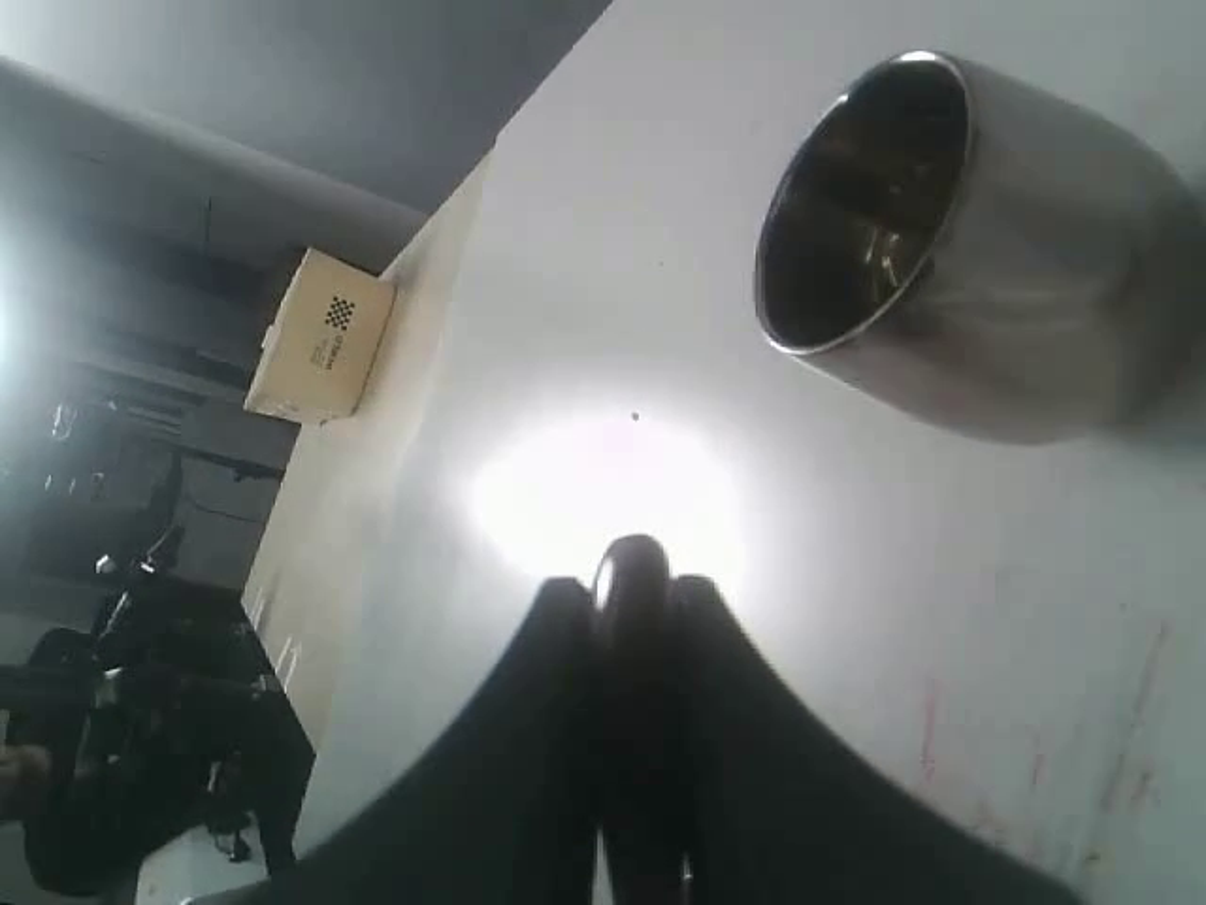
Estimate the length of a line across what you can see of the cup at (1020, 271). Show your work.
True size ≈ 9.9 cm
Endpoints: (789, 166), (1191, 350)
Size in the image = √((1191 - 789)² + (350 - 166)²) = 442 px
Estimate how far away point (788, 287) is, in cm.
21.9
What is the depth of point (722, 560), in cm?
34.8
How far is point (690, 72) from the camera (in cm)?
57.8
